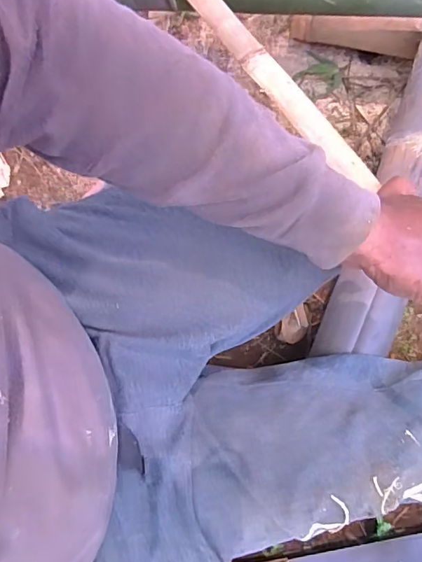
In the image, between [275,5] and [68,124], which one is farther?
[275,5]

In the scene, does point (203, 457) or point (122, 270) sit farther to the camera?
point (203, 457)

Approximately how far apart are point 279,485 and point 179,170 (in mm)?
314

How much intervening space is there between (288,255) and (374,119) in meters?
0.467

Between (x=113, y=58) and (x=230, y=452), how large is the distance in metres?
0.349

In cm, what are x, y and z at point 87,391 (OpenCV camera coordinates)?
(-8.7, 8.0, 33.0)

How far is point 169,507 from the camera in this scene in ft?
1.356

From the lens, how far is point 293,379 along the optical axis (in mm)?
501

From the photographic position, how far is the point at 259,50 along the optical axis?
448 mm

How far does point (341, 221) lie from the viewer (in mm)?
276

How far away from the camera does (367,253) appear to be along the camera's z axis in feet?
0.951

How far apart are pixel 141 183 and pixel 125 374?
192mm

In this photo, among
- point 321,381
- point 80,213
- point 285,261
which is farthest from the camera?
point 321,381

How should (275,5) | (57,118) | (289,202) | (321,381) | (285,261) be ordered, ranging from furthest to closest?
(275,5), (321,381), (285,261), (289,202), (57,118)

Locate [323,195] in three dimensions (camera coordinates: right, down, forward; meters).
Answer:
(0.070, -0.052, 0.271)

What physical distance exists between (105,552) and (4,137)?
358mm

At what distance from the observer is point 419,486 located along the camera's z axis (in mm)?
458

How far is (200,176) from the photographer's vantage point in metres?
0.264

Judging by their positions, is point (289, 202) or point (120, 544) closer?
point (289, 202)

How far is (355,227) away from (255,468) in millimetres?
266

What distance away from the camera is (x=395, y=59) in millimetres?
730

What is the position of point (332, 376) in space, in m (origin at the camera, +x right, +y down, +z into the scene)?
(0.143, 0.113, 0.503)

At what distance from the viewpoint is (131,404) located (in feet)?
1.324
